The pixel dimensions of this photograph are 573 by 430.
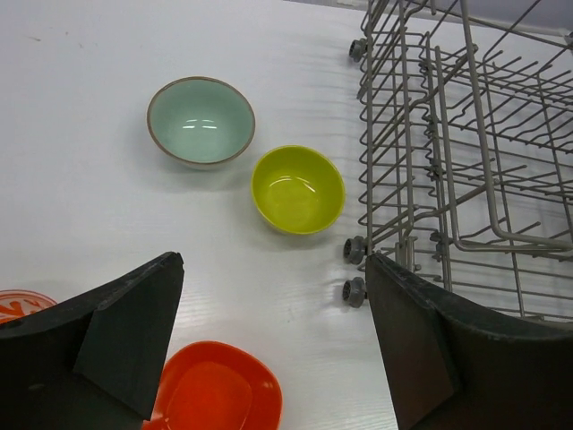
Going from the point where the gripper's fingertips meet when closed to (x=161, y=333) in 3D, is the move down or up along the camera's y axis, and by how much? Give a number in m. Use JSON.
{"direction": "down", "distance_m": 0.024}

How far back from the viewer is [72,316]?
0.079 m

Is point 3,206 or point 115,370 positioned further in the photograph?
point 3,206

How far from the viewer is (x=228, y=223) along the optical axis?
0.425m

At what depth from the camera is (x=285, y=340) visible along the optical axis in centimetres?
39.2

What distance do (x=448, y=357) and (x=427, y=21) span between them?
2.381 ft

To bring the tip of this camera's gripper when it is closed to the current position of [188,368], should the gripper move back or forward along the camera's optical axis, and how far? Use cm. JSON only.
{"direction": "forward", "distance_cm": 20.7}

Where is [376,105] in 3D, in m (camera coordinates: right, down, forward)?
(0.122, -0.161, 0.489)

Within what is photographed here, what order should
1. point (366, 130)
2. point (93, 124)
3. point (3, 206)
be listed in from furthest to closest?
1. point (366, 130)
2. point (93, 124)
3. point (3, 206)

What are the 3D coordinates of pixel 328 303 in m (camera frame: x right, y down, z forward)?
(0.047, 0.099, 0.419)

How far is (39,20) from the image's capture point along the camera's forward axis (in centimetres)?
46.4

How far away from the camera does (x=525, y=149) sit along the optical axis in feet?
1.869

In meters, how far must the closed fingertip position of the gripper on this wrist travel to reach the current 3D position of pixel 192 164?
0.255

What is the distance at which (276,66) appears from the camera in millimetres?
529

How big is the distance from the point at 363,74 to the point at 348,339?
0.370 m

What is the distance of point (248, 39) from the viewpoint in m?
0.535

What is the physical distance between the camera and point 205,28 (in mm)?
524

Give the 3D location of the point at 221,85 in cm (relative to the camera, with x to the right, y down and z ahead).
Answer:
(-8.2, -16.2, 42.2)

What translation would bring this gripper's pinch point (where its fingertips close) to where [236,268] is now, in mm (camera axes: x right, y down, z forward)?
(-55, 40, 258)

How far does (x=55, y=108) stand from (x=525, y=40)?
83.8cm

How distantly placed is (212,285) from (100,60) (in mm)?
338

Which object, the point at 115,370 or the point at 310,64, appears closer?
the point at 115,370

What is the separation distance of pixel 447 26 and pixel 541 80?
0.194 m

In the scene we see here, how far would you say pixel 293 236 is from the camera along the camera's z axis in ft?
1.436

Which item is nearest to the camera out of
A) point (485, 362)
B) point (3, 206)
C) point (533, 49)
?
point (485, 362)

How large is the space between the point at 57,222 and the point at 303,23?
47.2 centimetres
